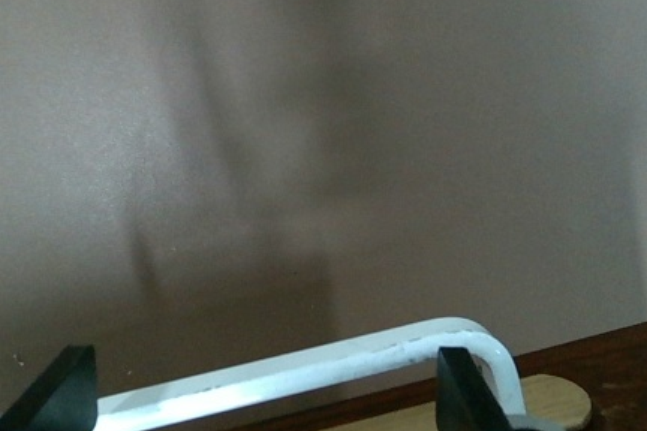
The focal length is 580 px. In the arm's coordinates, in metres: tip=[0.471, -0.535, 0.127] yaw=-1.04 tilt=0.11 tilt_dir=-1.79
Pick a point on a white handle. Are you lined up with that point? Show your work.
White handle: at (228, 389)
Spot straight below the gripper: (267, 361)
Error right in the image ≈ -0.011 m
Error up in the image ≈ -0.005 m
Image right, in the arm's axes = (cos(yaw), sin(yaw)) = (cos(-1.04), sin(-1.04)) = (0.506, -0.862)
Image up, in the arm's axes = (-sin(yaw), cos(yaw)) = (0.862, 0.506)
Move = error right * image right + error up * image up = -0.011 * (0.506, -0.862) + (-0.005) * (0.862, 0.506) = (-0.010, 0.007) m
Goal = tip + move = (0.471, -0.535) + (-0.010, 0.007) = (0.461, -0.528) m
Distance to move = sqrt((-0.010)^2 + 0.007^2) = 0.012 m
Lined up (within 0.02 m)? 0.012 < 0.02, so yes
